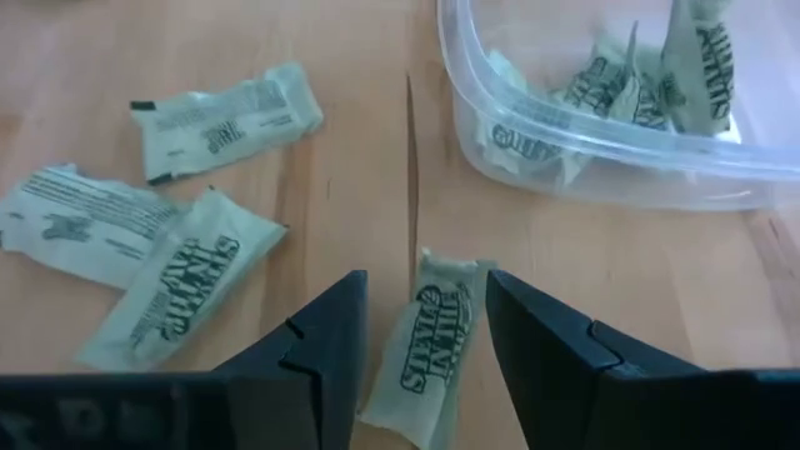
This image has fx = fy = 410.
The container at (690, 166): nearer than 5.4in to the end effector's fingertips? Yes.
